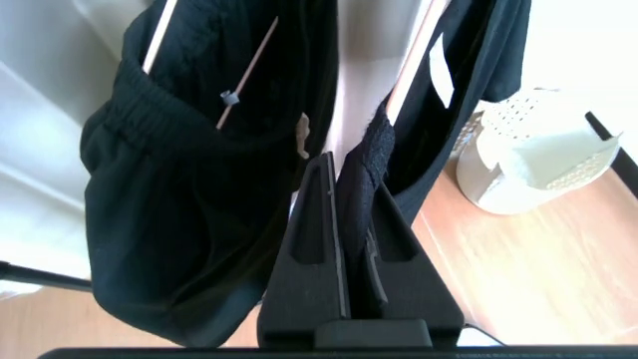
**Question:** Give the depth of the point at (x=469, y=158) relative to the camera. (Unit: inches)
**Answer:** approximately 48.8 inches

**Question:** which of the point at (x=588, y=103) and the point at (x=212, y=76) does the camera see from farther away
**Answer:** the point at (x=588, y=103)

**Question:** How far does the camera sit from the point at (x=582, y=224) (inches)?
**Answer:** approximately 49.9 inches

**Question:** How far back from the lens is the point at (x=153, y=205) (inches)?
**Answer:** approximately 8.6 inches

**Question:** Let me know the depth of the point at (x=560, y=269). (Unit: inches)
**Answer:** approximately 47.2 inches

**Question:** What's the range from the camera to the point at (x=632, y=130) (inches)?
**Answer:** approximately 50.1 inches

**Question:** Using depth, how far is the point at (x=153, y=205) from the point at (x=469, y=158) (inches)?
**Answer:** approximately 48.8 inches

